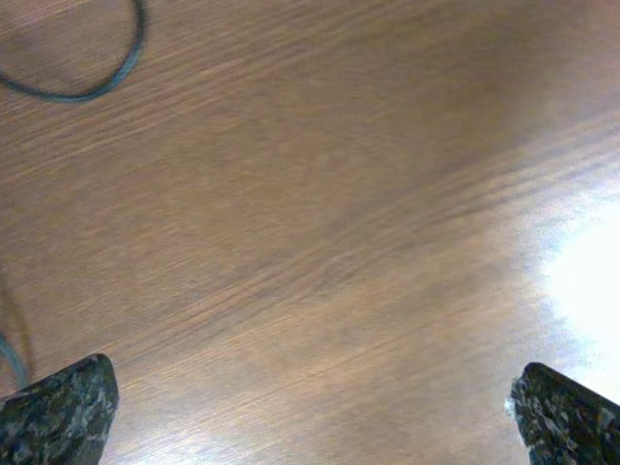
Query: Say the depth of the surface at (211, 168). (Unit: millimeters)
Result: 329
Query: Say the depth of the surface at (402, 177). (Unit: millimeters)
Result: 328
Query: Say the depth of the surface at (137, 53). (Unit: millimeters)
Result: 323
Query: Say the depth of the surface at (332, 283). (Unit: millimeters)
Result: 334
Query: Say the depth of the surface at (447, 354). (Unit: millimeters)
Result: 338
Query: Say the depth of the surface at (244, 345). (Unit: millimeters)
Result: 338
